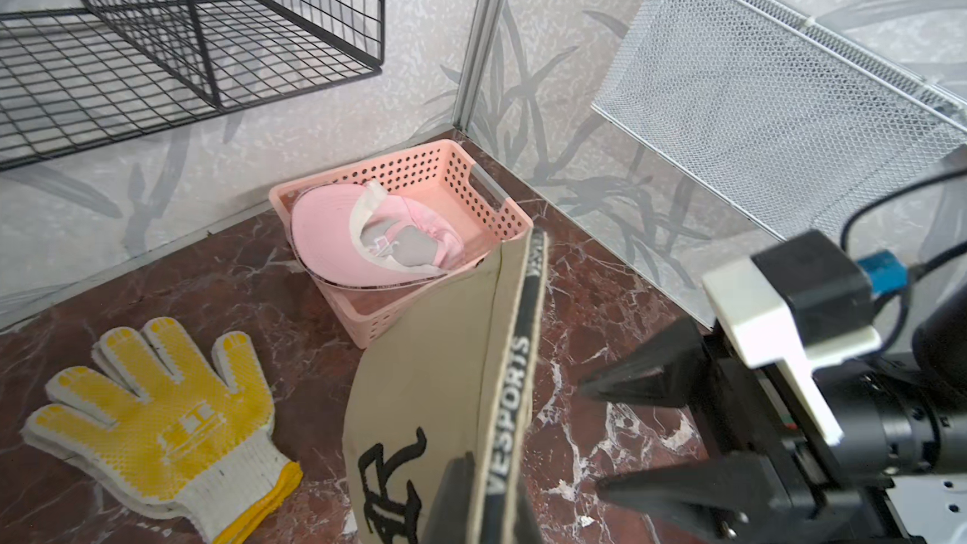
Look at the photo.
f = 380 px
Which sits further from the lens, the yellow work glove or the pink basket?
The pink basket
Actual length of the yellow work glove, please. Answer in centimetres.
Roughly 22.7 centimetres
